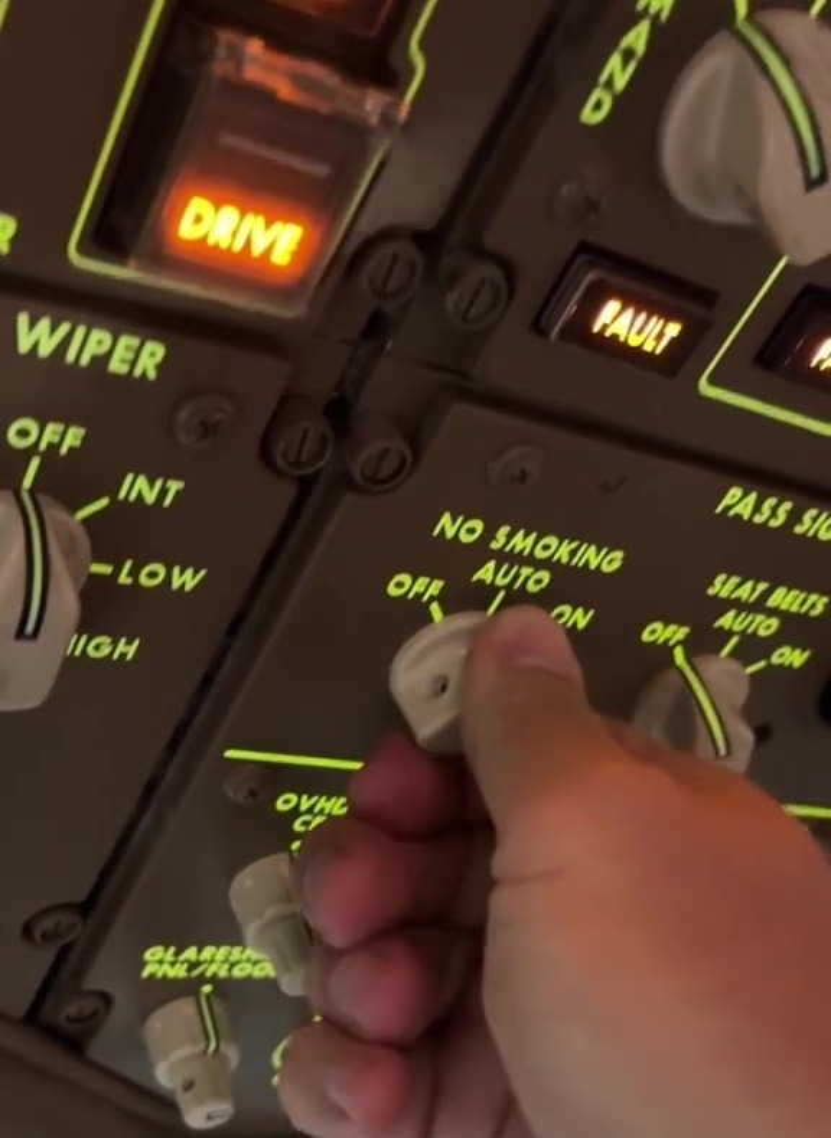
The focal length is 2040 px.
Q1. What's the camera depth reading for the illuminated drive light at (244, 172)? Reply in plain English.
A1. From the viewpoint of this photo, the illuminated drive light at (244, 172) is 26.8 cm away.

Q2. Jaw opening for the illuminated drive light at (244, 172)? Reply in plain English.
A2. In reality, the illuminated drive light at (244, 172) is 3.2 cm wide.

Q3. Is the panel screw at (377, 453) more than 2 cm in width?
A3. no

